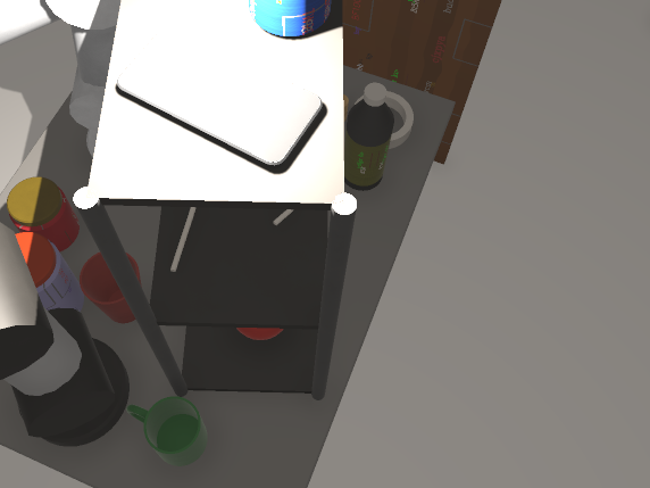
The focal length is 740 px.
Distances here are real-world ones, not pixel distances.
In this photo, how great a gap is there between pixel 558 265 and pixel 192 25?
1.436m

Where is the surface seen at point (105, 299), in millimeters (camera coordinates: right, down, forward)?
(-313, 79, 1039)

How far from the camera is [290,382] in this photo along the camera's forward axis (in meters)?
1.005

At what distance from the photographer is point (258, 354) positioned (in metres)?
1.021

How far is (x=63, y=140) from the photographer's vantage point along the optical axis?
117.1cm

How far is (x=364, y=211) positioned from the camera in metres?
1.138

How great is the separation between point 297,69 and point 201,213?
0.924 ft

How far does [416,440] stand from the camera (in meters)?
1.640

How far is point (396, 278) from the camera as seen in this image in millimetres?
1807

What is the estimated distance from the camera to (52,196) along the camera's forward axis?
3.316 ft

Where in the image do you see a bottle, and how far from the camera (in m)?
[367,139], 1.026 m

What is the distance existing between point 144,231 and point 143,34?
0.550 m

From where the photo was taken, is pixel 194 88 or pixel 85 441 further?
pixel 85 441

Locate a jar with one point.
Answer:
(43, 211)

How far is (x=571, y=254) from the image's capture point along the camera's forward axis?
185.6 centimetres

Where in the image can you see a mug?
(173,429)

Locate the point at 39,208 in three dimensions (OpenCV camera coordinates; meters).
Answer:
(-0.395, -0.048, 1.001)

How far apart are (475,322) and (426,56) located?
62.9cm
